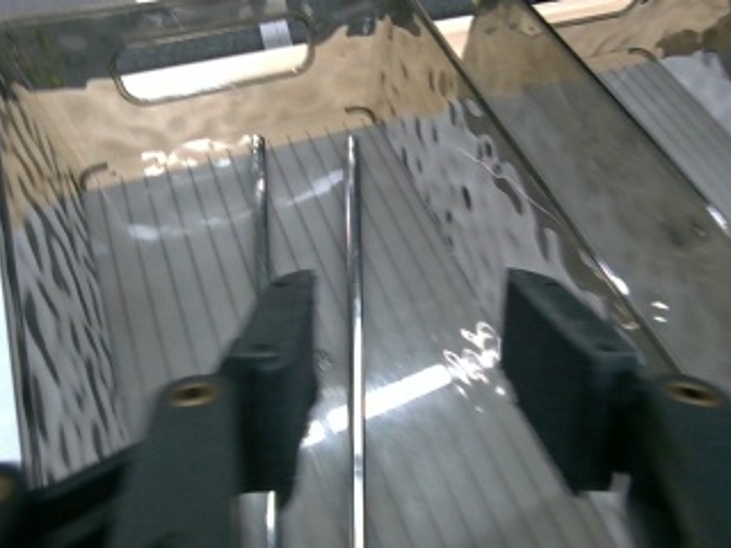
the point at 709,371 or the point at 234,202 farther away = point at 234,202
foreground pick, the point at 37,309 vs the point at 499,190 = point at 37,309
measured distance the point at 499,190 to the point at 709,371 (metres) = 0.10
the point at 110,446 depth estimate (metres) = 0.15
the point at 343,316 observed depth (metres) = 0.21
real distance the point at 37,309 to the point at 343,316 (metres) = 0.11
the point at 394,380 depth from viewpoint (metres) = 0.20
